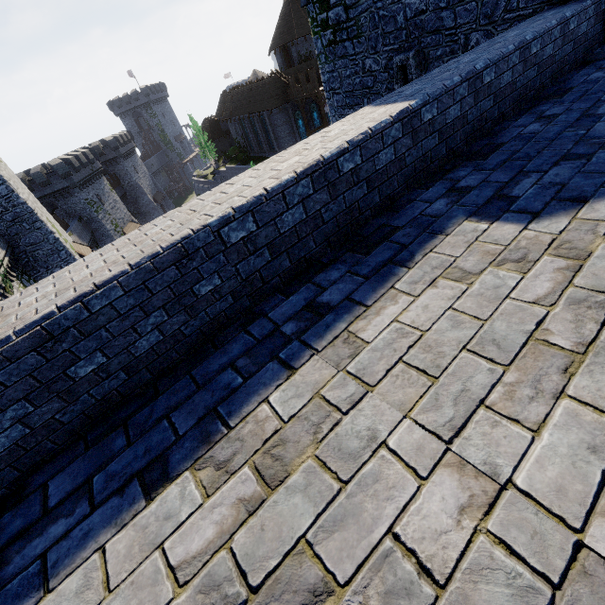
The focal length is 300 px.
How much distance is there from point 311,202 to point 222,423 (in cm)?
229

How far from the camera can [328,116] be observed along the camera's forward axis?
45812mm

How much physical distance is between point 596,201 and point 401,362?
2.53 metres

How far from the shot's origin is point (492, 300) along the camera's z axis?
234 centimetres

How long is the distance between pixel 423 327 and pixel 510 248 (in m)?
1.24

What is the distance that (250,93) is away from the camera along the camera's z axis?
43562 mm

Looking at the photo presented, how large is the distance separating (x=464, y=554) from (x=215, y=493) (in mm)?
1364

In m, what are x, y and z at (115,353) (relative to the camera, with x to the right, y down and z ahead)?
(-1.54, 0.42, 2.49)

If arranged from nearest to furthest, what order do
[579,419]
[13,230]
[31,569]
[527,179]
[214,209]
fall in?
[579,419]
[31,569]
[214,209]
[527,179]
[13,230]

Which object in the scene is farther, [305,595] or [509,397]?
[509,397]

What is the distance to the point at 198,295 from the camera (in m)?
2.78

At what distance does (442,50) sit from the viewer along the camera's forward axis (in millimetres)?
8406

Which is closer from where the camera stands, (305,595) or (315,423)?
(305,595)

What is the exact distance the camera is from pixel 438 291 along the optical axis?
2596mm

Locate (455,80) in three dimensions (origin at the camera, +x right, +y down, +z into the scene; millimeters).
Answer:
(2033, -2951, 4027)

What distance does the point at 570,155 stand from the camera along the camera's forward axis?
3.66 metres

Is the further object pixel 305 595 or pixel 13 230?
pixel 13 230

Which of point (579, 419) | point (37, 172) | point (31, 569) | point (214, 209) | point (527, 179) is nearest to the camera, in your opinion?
point (579, 419)

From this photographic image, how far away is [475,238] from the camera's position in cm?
299

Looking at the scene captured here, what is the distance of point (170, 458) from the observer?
7.07ft

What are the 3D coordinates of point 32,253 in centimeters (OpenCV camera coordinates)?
(-1903, -343, 2133)

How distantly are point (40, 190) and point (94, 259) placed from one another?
51.2m

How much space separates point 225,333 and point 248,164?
50.1m
